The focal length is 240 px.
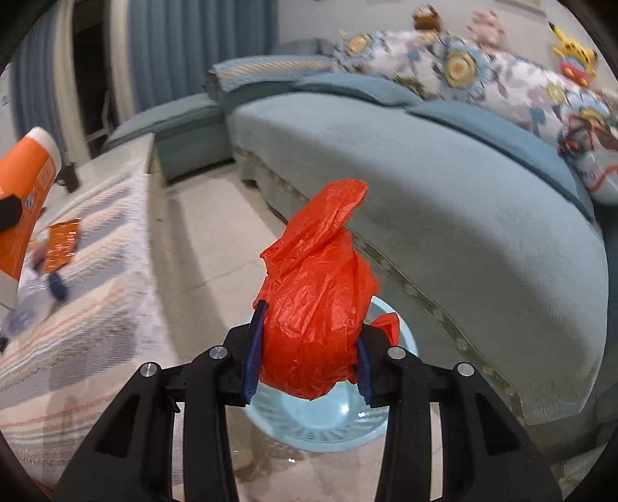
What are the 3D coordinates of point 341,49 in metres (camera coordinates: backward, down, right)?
(-0.935, -1.094, 0.177)

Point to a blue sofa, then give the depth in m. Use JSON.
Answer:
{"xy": [425, 185], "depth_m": 0.363}

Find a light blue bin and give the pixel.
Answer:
(321,429)

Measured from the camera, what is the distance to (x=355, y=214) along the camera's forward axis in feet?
1.733

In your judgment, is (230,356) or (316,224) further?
(316,224)

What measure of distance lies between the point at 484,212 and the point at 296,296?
358mm

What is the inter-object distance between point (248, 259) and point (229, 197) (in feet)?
1.470

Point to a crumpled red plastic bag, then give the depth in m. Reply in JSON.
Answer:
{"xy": [317, 305], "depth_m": 0.097}

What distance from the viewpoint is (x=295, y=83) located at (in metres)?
1.025

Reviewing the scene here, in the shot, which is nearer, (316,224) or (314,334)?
(314,334)

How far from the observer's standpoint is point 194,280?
0.737 m

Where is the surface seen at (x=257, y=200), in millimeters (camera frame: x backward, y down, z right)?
(-1068, -234, -240)

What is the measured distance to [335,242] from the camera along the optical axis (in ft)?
0.427

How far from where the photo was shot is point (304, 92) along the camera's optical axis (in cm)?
96.4

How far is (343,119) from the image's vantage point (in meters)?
0.601

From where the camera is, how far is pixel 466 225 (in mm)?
308

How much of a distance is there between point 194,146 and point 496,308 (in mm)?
1469

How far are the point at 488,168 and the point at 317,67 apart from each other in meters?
1.146

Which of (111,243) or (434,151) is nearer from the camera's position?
(111,243)

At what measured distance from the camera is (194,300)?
0.678 metres
